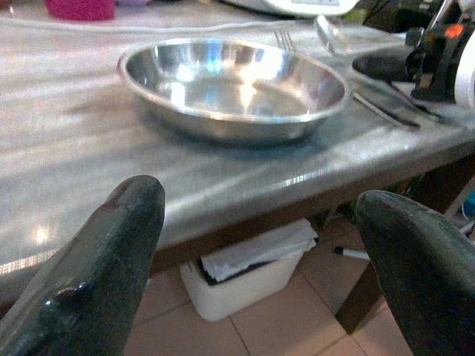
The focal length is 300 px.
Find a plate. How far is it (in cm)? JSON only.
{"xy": [234, 88], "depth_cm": 23.9}
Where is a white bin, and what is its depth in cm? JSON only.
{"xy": [245, 267], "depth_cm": 67.4}
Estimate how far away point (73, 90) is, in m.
0.21
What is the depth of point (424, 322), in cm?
6.7
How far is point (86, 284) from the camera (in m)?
0.06
